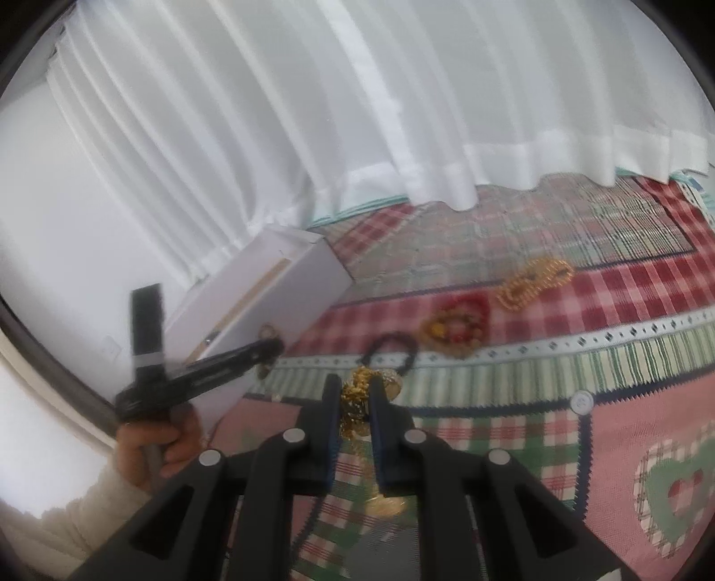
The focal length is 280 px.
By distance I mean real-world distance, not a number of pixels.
Q1. What is the direct line distance between the spot at pixel (486, 330) and the spot at pixel (574, 388)?
A1. about 11.7cm

Q2. Distance of the spot at pixel (531, 267) relative to the spot at pixel (428, 496)?
A2. about 32.1cm

Q3. In terms of distance from the camera, does the spot at pixel (531, 267) exceed the spot at pixel (428, 496)? Yes or no?
A3. yes

Q4. Hey, which is nearer the camera, the spot at pixel (549, 289) or the spot at pixel (516, 259)?
A4. the spot at pixel (549, 289)

